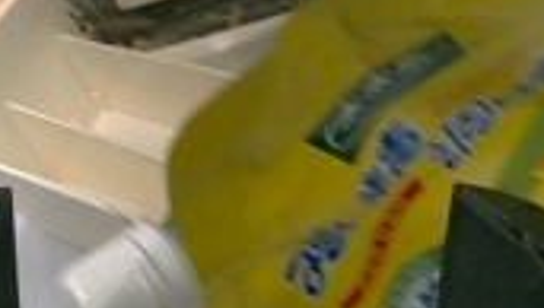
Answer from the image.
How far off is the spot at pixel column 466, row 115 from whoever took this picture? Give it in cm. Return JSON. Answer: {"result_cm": 16.5}
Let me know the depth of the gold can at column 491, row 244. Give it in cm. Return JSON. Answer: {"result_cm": null}
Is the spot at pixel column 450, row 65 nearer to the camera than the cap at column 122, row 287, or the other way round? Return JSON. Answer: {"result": "cap at column 122, row 287"}
